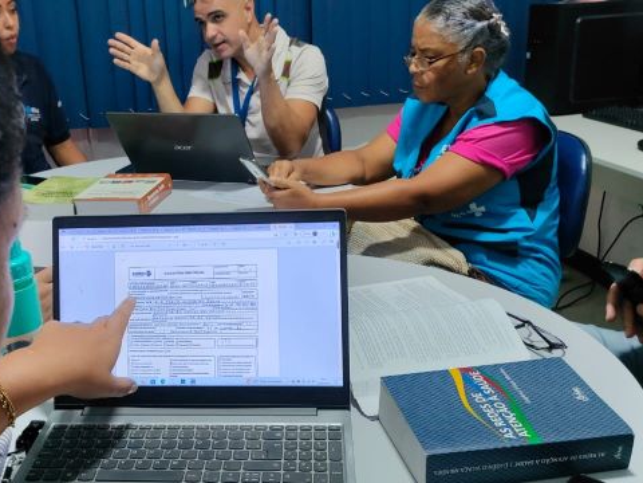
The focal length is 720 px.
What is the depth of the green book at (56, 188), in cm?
170.1
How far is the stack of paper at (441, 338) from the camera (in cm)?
110.6
